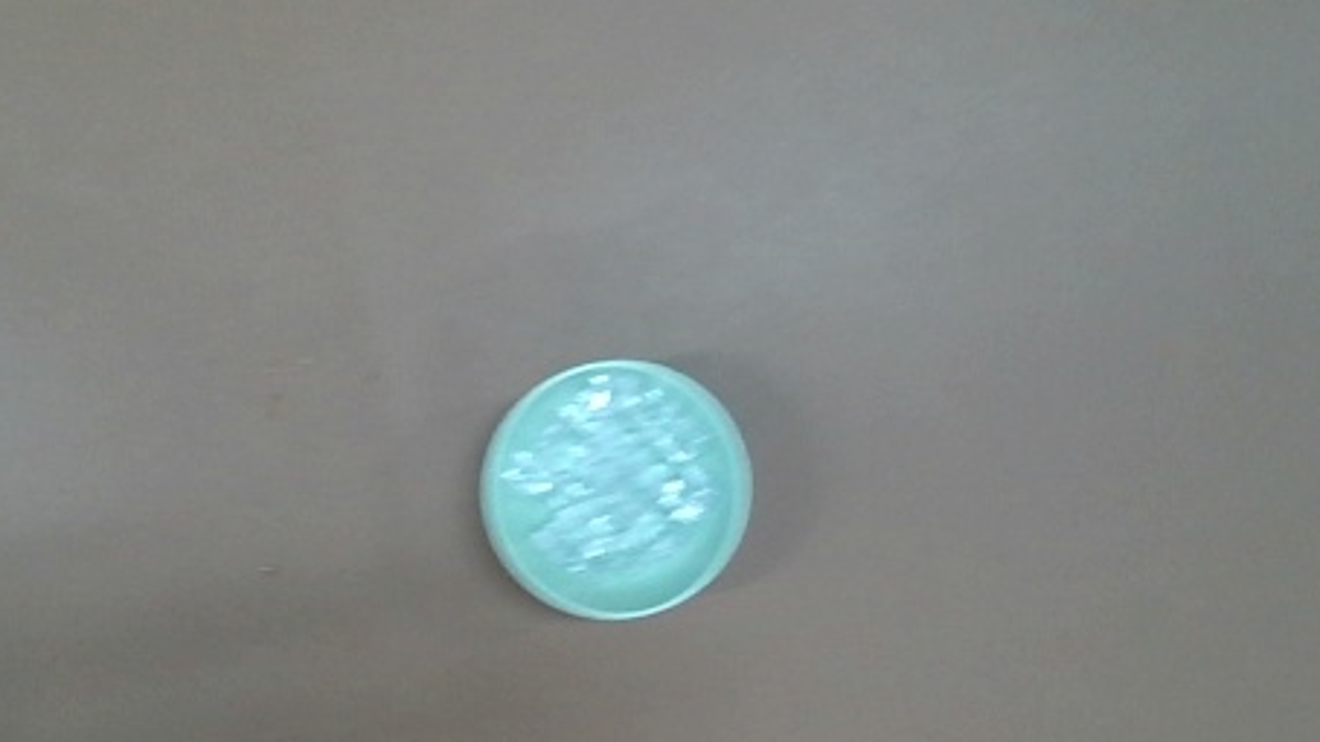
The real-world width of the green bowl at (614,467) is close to 14.1 centimeters.
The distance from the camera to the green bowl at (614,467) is 60.5 centimeters.
